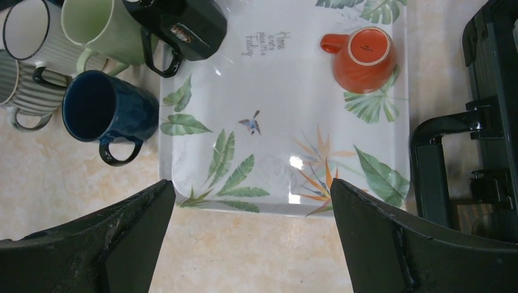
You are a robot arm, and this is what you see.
Suppose a sound pulse were emitted from the camera. Which would it hit later, the glossy dark-blue mug at <103, 94> or the orange mug at <364, 49>? Return JSON. -> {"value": "the glossy dark-blue mug"}
Sweeping the orange mug at <364, 49> away from the glossy dark-blue mug at <103, 94> means moving it which way in the image, right or left? Return JSON. -> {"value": "right"}
Which way should the wrist shift in the image, left or right, to go from hovering above the orange mug at <364, 49> to hovering above the glossy dark-blue mug at <103, 94>? Return JSON. -> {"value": "left"}
